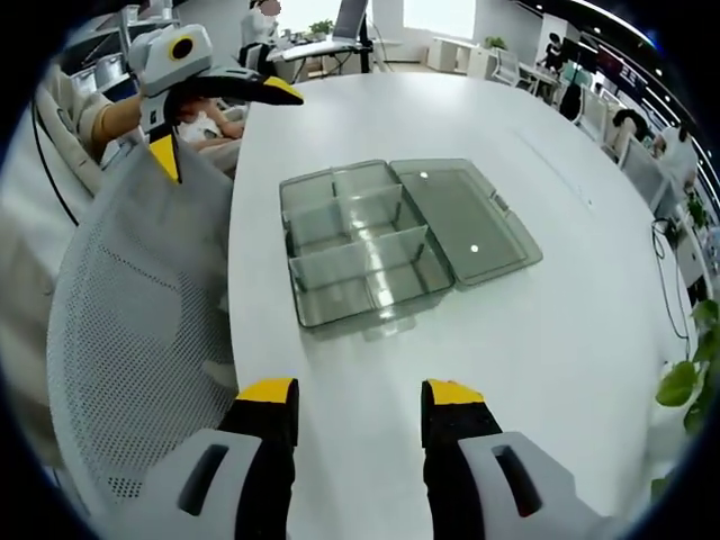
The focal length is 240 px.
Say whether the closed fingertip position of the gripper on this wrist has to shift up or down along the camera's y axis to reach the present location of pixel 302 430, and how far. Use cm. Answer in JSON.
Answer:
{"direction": "down", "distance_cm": 6.2}

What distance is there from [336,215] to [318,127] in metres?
0.27

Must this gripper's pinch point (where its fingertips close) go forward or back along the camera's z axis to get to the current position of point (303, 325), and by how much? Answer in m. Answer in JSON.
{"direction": "forward", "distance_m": 0.025}

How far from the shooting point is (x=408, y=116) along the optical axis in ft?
1.27

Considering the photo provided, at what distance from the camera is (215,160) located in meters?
0.74

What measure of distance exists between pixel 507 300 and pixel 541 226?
14.0 centimetres

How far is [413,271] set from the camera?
21.9 centimetres

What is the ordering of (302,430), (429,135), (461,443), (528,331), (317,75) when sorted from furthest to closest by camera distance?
(317,75) > (429,135) > (528,331) > (302,430) > (461,443)

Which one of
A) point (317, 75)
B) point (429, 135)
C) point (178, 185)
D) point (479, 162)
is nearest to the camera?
point (178, 185)

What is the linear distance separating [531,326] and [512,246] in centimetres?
8.2

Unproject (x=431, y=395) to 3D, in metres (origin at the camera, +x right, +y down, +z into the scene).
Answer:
(0.030, 0.051, 0.088)

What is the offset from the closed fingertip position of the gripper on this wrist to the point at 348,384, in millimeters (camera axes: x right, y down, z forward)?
(-14, 25, 49)

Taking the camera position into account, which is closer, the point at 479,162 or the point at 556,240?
the point at 556,240

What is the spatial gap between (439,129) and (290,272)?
0.38 metres

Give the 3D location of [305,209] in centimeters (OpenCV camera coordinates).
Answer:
(-4.7, -5.5, 19.4)

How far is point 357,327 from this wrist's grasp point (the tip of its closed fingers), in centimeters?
7.4

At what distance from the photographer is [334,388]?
173 mm

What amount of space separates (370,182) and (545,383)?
0.28 meters

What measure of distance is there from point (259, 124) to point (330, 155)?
250 millimetres

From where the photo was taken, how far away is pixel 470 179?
9.70 inches

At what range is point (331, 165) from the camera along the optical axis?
0.30 m

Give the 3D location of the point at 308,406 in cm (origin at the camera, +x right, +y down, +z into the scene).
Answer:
(-4.1, 10.5, 16.5)

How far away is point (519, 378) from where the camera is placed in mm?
164

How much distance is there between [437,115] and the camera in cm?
39.5

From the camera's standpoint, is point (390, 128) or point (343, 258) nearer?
point (343, 258)

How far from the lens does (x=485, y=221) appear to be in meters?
0.22

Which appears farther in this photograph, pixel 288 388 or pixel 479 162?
pixel 479 162
